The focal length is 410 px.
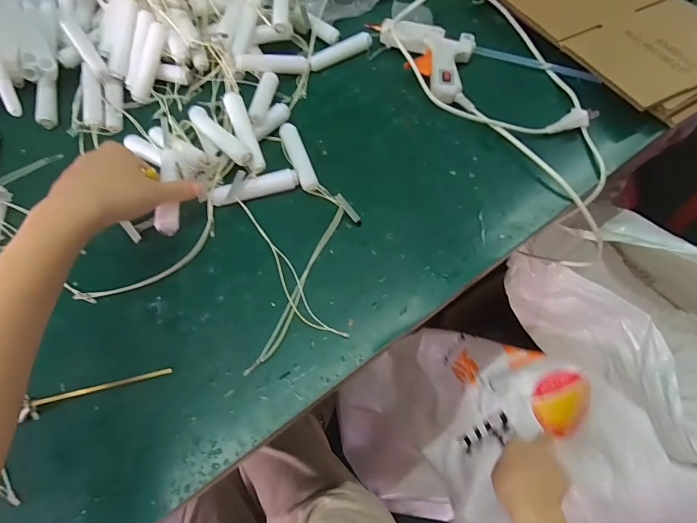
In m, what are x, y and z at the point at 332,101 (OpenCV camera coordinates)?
(-0.019, -0.195, 0.497)

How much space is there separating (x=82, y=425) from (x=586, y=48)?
665 mm

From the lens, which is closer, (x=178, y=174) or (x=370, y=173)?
(x=178, y=174)

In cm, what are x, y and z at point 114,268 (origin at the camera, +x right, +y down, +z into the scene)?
(-22.4, 0.6, 38.9)

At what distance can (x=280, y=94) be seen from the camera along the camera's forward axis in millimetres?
495

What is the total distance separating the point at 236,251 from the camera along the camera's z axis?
0.39 m

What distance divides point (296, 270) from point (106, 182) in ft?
0.55

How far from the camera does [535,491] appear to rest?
0.41 m

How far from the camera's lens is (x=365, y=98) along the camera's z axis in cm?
50.2

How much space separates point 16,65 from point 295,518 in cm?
63.7

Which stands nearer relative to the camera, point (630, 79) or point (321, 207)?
point (321, 207)

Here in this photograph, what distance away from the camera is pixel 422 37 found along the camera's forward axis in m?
0.52

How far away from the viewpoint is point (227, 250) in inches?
15.54

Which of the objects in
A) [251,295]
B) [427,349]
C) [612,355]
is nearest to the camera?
[251,295]

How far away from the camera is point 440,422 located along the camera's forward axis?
745 millimetres

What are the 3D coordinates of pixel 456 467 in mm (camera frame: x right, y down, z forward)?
(162, 308, 610)

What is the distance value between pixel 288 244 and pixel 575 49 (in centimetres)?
43.4

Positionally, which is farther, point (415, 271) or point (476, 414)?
point (476, 414)

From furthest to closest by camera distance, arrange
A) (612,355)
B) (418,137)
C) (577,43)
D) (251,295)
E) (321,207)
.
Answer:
(612,355) > (577,43) > (418,137) > (321,207) > (251,295)

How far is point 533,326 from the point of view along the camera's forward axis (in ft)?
2.24

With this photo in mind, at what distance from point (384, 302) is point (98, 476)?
0.26m

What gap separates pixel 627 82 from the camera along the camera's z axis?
1.549 ft

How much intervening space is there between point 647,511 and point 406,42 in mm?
586
